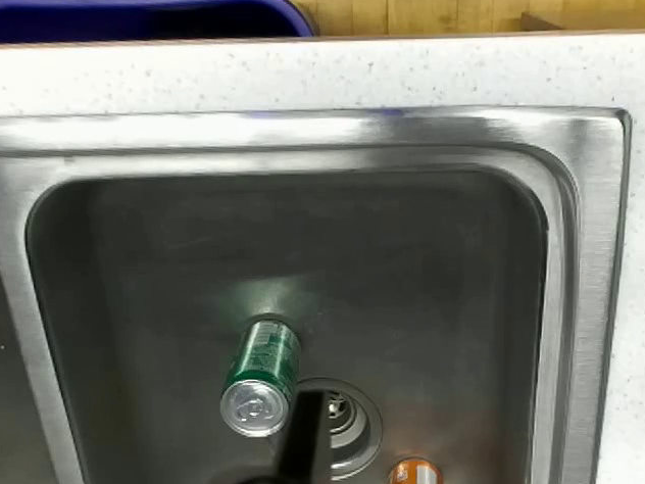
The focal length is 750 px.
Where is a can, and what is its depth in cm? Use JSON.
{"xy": [262, 373], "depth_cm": 60.7}
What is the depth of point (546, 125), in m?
0.46
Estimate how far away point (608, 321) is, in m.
0.52
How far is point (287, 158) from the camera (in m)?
0.49
